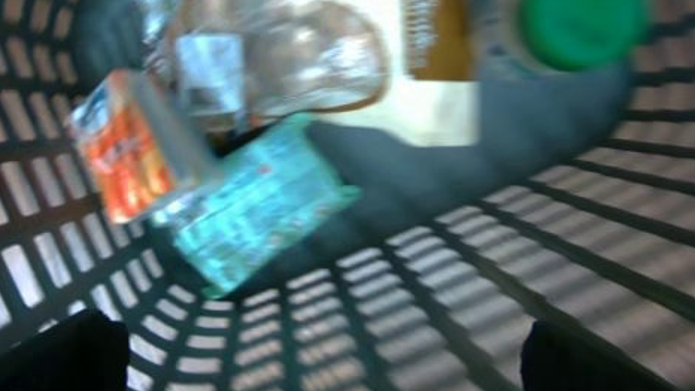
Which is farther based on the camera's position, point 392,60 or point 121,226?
point 392,60

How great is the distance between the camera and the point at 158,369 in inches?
9.33

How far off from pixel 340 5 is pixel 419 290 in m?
0.18

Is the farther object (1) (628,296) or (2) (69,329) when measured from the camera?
(1) (628,296)

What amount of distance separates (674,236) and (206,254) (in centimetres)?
25.6

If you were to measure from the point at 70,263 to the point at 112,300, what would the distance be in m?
0.03

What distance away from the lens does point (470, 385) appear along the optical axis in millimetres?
175

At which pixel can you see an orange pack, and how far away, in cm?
(127, 154), 25.5 cm

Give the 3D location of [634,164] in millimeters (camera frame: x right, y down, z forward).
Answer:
(174, -19, 301)

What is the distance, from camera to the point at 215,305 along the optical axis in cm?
31.7

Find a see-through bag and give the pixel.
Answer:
(334, 33)

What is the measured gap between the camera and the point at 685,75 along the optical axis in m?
0.31

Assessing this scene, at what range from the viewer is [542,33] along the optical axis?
270mm

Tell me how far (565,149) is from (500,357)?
22.2 cm

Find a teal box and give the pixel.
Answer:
[261, 203]

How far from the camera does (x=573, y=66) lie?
0.28 metres

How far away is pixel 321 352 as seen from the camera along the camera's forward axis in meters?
0.23

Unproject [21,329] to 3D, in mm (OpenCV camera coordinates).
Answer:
(-123, 50, 178)

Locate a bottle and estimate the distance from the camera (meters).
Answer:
(565, 9), 0.268 meters

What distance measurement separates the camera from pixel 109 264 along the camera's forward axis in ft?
0.85

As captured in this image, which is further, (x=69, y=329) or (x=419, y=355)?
(x=419, y=355)
